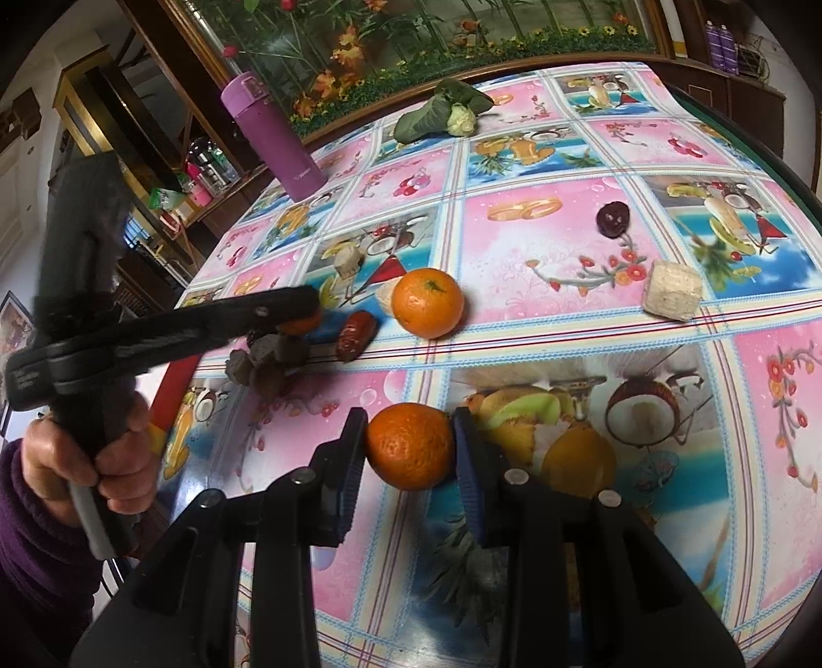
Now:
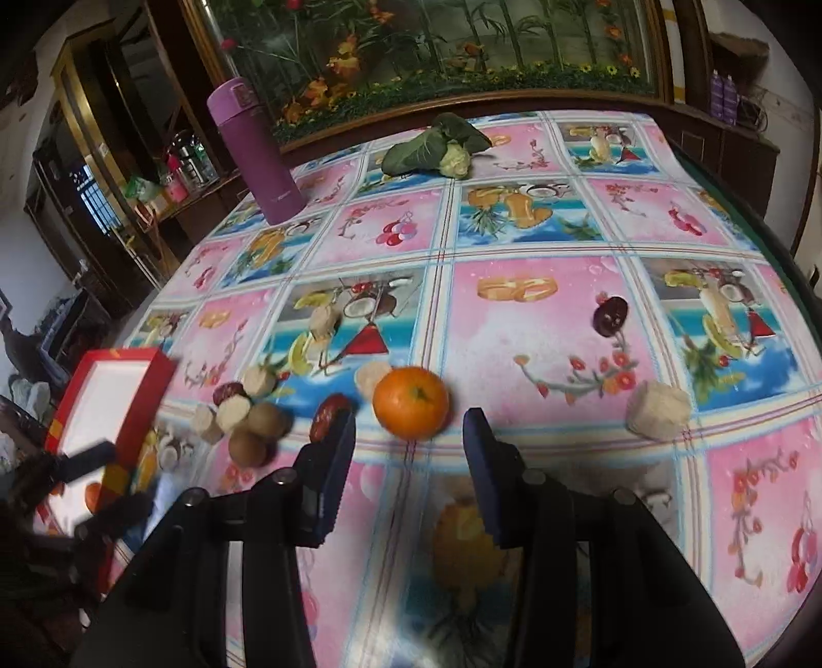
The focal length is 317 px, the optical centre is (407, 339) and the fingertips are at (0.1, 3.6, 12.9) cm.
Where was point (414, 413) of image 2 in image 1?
[430, 306]
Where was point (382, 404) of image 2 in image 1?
[400, 303]
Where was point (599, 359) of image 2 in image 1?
[608, 257]
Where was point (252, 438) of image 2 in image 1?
[282, 369]
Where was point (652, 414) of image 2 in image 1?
[662, 286]
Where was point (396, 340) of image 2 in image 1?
[415, 264]
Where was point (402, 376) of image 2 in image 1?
[416, 276]
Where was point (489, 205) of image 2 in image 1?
[496, 152]
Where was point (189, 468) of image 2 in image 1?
[224, 412]
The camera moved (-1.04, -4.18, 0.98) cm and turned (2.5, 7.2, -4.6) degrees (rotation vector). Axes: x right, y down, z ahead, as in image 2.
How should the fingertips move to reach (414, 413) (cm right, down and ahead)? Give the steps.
In image 1: (430, 306)
Lens distortion: small
Corrected for the turn = (430, 306) rotated by (-2.5, -7.2, 4.6) degrees = (392, 320)
Disparity in y = 320 − 413 = -93 px
Pixels from centre = 320 − 339 = -19 px
Depth = (focal length × move down − pixels from centre × move ahead) / disparity = (317 × (-4.18) − (-19) × 0.98) / (-93) = (-1325.06 − (-18.62)) / (-93) = -1306.44 / (-93) = 14.0 cm
Right of the camera = (x − centre x) × depth / focal length = (414 − 407) × 14.0 / 317 = 0.3 cm
Down from the camera = (y − centre y) × depth / focal length = (413 − 339) × 14.0 / 317 = 3.3 cm
From the fingertips = (right, down, depth) − fingertips = (0.3, 3.3, 14.0) − (0.1, 3.6, 12.9) = (0.2, -0.3, 1.1) cm
Between the fingers? maybe
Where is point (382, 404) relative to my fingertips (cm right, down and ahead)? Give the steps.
In image 1: (400, 303)
Lens distortion: small
Corrected for the turn = (400, 303) rotated by (-2.5, -7.2, 4.6) degrees = (362, 315)
Disparity in y = 315 − 404 = -89 px
Pixels from centre = 315 − 339 = -24 px
Depth = (focal length × move down − pixels from centre × move ahead) / disparity = (317 × (-4.18) − (-24) × 0.98) / (-89) = (-1325.06 − (-23.52)) / (-89) = -1301.54 / (-89) = 14.6 cm
Right of the camera = (x − centre x) × depth / focal length = (382 − 407) × 14.6 / 317 = -1.2 cm
Down from the camera = (y − centre y) × depth / focal length = (404 − 339) × 14.6 / 317 = 3.0 cm
From the fingertips = (right, down, depth) − fingertips = (-1.2, 3.0, 14.6) − (0.1, 3.6, 12.9) = (-1.3, -0.6, 1.7) cm
Between the fingers? no
